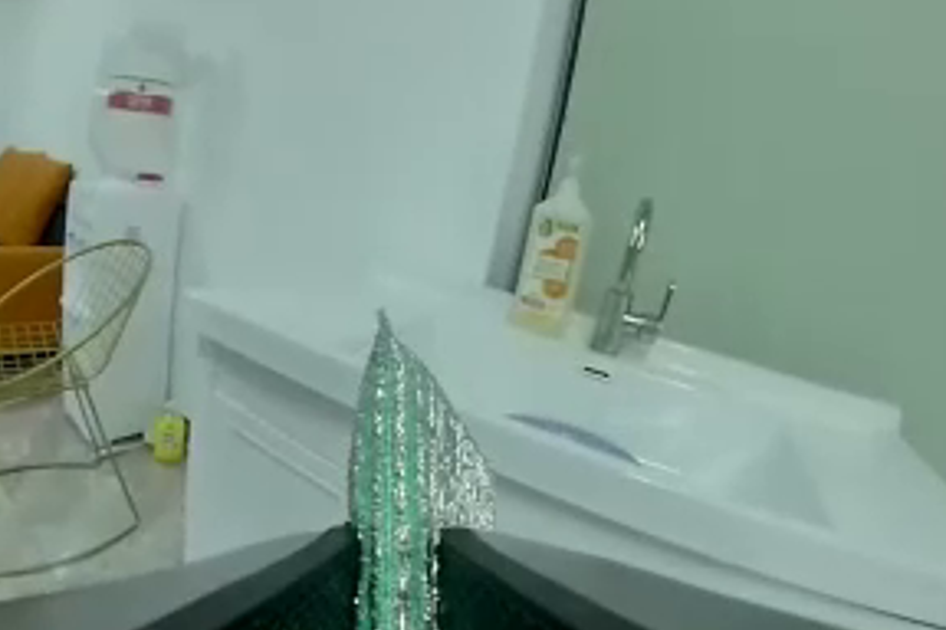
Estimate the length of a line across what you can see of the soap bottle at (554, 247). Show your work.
Physical span ≈ 28.9 cm
Edges: (538, 328), (574, 158)
Apparent span = sqrt((574 - 538)^2 + (328 - 158)^2) = 174 px
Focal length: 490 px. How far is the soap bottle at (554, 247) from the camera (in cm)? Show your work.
Depth = focal length * physical span / apparent span = 490 * 28.9 / 174 = 81.4 cm
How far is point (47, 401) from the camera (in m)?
1.564
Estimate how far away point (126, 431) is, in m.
1.452
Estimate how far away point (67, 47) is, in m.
1.973
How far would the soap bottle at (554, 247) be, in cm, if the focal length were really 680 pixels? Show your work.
Depth = focal length * physical span / apparent span = 680 * 28.9 / 174 = 112.9 cm
